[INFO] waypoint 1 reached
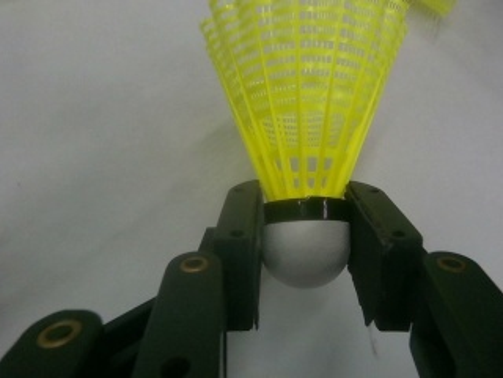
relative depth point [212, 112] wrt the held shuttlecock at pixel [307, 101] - 7 cm
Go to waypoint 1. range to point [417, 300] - 7 cm
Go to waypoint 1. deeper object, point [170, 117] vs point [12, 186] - Point [170, 117]
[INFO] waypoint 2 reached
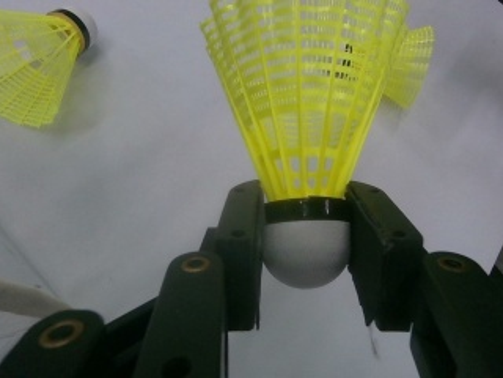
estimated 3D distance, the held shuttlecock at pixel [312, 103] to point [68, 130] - 18 cm
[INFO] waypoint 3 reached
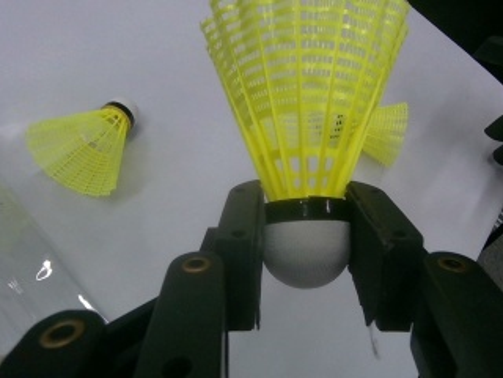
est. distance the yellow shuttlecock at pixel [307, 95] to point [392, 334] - 27 cm
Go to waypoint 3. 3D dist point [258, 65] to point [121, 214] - 21 cm
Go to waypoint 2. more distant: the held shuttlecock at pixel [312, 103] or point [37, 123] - Point [37, 123]
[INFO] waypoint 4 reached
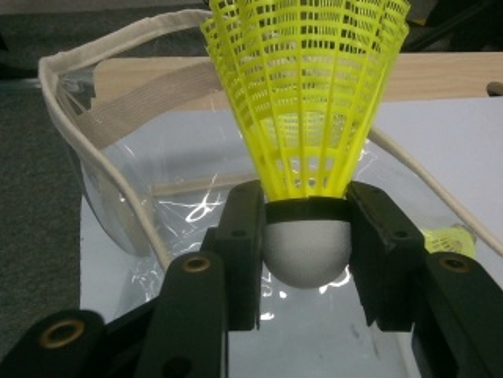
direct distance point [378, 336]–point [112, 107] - 27 cm
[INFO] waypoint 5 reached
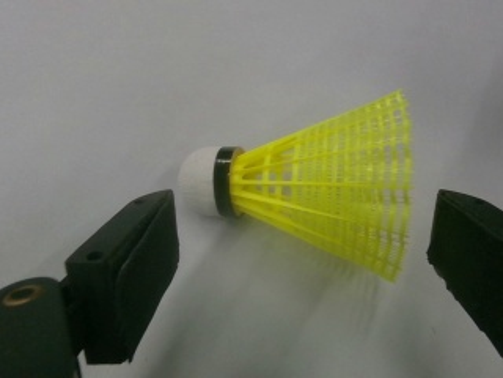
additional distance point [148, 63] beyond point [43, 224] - 5 cm
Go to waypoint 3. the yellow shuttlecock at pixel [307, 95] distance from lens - 8 cm
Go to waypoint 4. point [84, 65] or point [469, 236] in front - Point [84, 65]
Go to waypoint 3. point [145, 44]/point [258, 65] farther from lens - Point [145, 44]
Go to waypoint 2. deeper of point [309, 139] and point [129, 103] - Point [129, 103]
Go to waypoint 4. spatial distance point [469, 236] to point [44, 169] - 115 cm
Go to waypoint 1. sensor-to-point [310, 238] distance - 8 cm
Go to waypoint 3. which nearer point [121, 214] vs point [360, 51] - Point [360, 51]
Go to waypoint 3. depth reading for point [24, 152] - 26 cm
